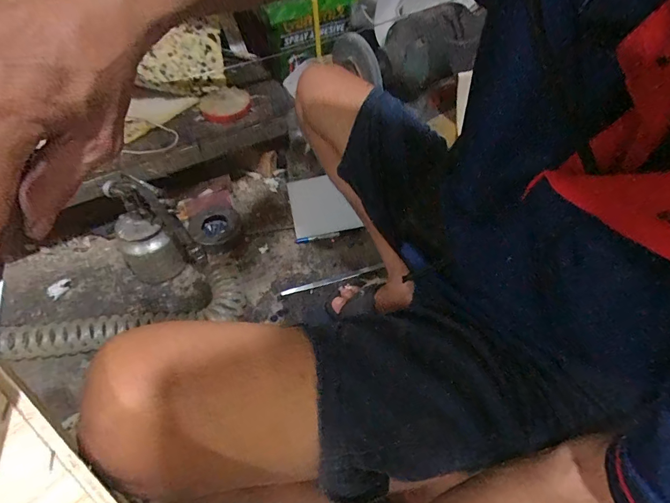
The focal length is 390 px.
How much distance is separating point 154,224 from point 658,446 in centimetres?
70.6

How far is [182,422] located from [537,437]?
0.916ft

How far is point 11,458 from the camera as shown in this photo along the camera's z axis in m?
0.18

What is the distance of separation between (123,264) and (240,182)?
1.042ft

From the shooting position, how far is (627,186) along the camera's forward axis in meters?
0.16

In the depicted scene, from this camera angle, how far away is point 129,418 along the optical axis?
22.9 cm

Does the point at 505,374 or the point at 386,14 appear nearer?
the point at 505,374

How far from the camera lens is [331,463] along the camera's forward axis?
0.26 metres

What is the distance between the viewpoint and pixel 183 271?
0.76 metres

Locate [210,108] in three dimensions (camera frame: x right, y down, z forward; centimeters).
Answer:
(-25.1, -28.9, 77.8)

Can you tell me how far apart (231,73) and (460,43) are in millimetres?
505

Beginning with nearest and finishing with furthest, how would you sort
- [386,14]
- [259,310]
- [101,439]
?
[101,439], [259,310], [386,14]

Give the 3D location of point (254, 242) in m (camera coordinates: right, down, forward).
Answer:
(-0.170, -0.020, 0.814)

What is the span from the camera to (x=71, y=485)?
0.19 m

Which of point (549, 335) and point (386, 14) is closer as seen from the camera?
point (549, 335)

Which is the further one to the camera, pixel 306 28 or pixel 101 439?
pixel 306 28

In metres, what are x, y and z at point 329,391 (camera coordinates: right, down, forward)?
(-0.004, 0.097, 0.268)

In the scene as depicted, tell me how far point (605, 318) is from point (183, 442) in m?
0.33

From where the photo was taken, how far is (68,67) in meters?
0.17

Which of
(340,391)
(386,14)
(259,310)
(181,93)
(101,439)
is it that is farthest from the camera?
(386,14)

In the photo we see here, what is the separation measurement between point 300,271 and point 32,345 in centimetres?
47.1

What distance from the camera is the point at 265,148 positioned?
0.87 metres

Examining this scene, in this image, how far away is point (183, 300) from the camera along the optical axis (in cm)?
73.5
